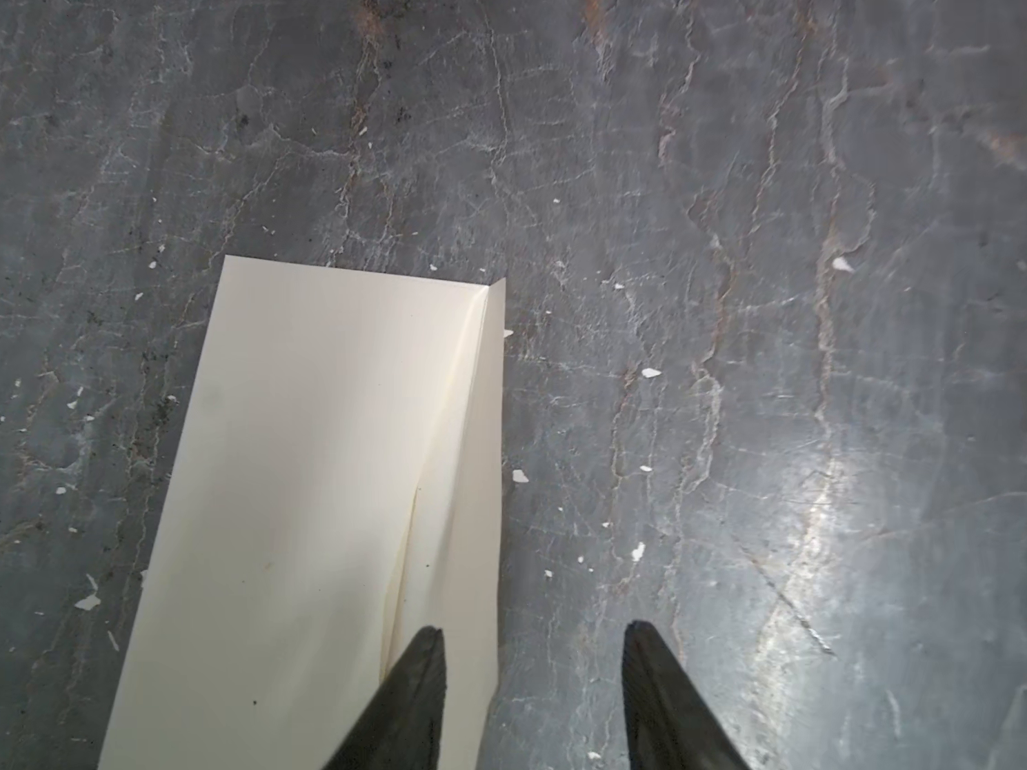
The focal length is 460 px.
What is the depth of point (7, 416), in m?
0.188
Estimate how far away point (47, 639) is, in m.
0.171
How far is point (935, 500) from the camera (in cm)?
15.3
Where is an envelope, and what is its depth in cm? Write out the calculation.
Location: (330, 527)
Endpoints: (155, 541), (496, 573)
Span in pixels = sqrt((496 - 155)**2 + (573 - 541)**2) = 342 px
True span ~ 13.0 cm
Distance from the camera = focal length * true span / span in pixels = 460 * 13.0 / 342 = 17.5 cm
